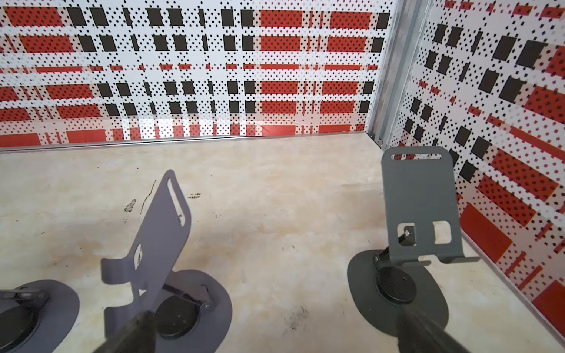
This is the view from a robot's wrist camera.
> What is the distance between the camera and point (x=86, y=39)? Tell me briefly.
Point (x=86, y=39) sits about 384 mm away.
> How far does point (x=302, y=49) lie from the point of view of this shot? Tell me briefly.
Approximately 441 mm.
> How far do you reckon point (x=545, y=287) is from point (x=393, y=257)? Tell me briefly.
About 219 mm apart.
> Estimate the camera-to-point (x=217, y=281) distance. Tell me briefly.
I'd say 225 mm.
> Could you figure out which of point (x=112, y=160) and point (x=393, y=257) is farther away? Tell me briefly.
The more distant is point (x=112, y=160).
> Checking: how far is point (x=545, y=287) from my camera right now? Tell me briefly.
Depth: 263 mm.
